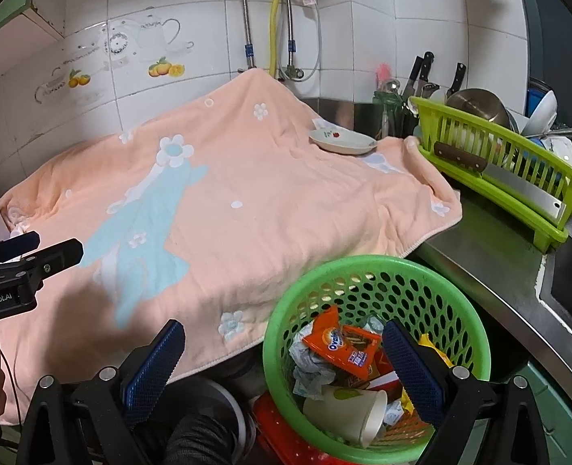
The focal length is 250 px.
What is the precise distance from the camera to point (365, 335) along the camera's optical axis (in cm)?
31.1

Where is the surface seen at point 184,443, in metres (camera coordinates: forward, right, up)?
(0.281, -0.173, -0.352)

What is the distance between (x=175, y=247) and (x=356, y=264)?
0.808 ft

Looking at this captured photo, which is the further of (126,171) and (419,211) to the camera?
(126,171)

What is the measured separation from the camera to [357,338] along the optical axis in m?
0.297

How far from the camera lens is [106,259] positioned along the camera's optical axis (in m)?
0.297

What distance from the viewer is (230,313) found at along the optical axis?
0.279 metres

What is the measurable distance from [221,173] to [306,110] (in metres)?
0.344

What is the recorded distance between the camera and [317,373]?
0.247 metres

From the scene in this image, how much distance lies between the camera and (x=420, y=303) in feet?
1.056

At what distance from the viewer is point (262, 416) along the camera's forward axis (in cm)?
36.3

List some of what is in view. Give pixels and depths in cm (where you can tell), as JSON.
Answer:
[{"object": "white paper cup", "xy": [355, 413], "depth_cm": 19.8}, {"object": "peach towel", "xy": [262, 202], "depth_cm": 38.7}, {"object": "green dish rack", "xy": [496, 170]}, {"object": "small white dish", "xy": [343, 142]}, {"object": "round green perforated basket", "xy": [454, 308], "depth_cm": 26.7}, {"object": "orange snack wrapper", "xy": [334, 340], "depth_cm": 26.0}]

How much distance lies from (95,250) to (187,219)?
0.550ft

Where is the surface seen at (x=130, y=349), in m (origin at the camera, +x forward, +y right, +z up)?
(0.209, -0.169, -0.123)

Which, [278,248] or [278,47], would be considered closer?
[278,248]

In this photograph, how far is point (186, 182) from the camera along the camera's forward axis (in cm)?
48.7

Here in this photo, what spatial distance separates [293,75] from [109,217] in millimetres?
634

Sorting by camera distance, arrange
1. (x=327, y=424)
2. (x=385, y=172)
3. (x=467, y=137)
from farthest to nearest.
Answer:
(x=385, y=172) → (x=467, y=137) → (x=327, y=424)
